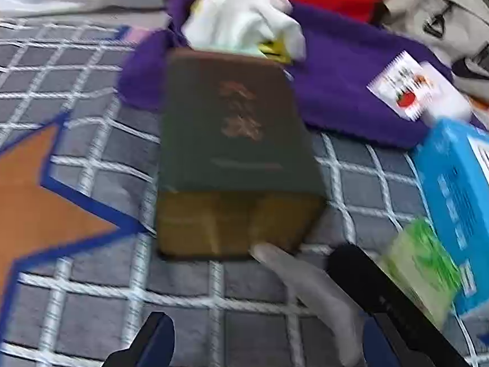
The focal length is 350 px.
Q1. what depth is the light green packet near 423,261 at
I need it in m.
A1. 0.206 m

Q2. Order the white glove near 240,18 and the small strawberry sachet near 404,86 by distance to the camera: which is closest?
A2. the white glove

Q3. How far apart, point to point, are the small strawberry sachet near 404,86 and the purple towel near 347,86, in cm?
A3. 6.2 cm

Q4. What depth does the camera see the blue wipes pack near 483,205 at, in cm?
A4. 20.4 cm

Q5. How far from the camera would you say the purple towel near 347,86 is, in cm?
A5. 32.9 cm

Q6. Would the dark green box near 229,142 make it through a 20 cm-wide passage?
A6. yes

